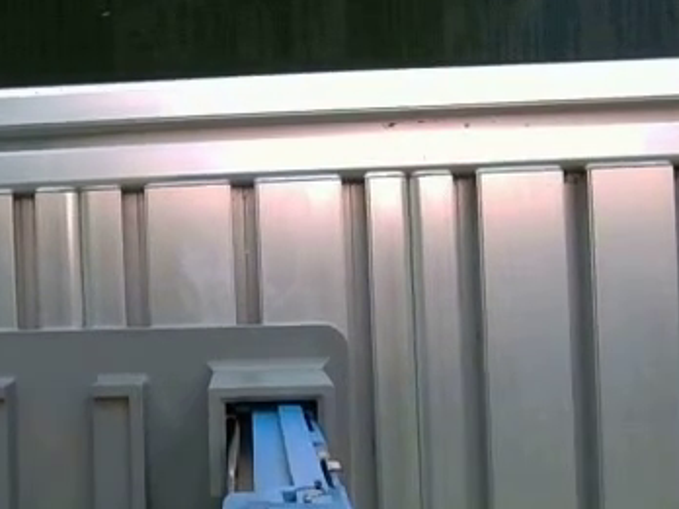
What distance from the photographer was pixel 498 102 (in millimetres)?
286

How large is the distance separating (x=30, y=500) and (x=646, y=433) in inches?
8.70

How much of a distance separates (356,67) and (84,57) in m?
0.386

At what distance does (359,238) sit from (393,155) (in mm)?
32

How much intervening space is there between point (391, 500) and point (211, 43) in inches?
35.98

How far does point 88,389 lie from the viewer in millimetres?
259

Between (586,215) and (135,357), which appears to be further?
(586,215)

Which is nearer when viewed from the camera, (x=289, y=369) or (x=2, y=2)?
(x=289, y=369)

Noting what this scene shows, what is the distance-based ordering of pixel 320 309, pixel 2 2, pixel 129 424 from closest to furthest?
pixel 129 424 → pixel 320 309 → pixel 2 2

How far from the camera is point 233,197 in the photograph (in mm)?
278

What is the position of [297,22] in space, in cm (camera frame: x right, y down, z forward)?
(-6.1, -33.1, 110.0)

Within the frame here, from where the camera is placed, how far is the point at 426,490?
0.929 feet

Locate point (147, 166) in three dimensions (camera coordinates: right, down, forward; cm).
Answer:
(-6.9, -3.2, 27.2)

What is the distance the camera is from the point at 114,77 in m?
1.066

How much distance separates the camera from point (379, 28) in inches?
43.94

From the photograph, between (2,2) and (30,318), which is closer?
(30,318)

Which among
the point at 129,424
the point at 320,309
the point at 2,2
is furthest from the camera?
the point at 2,2

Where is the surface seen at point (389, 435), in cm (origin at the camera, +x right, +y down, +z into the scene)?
(1.7, 6.5, 28.1)

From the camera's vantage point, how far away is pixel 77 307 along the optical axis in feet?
0.880

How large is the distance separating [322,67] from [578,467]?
0.891 metres

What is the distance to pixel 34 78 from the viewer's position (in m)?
1.052

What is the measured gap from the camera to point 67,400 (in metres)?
0.259

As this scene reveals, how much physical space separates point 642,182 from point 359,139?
10.3 cm
